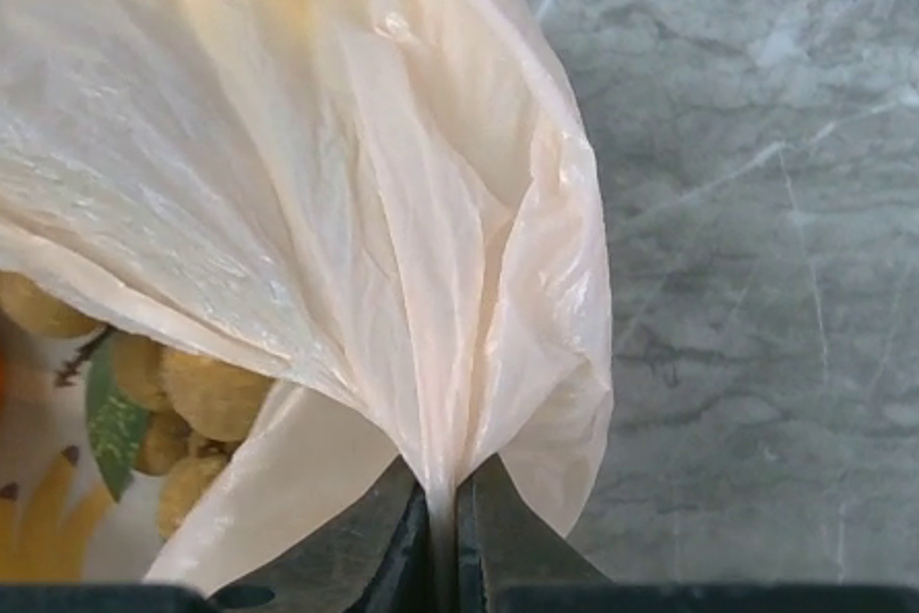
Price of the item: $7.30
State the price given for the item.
$7.30
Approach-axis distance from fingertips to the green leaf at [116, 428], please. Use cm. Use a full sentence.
Measured along the approach axis, the fingertips are short of the green leaf at [116, 428] by 5.0 cm.
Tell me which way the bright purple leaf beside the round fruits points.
The leaf beside the round fruits is green, not purple, and its tip points downward.
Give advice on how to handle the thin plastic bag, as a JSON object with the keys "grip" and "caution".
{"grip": "pinch a gathered fold firmly between the jaws", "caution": "move slowly, since the thin film can tear or slip"}
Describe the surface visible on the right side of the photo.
It is a grey, marble-patterned surface with pale veins.
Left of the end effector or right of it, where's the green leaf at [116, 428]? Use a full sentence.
Relative to the gripper, the green leaf at [116, 428] is on the left.
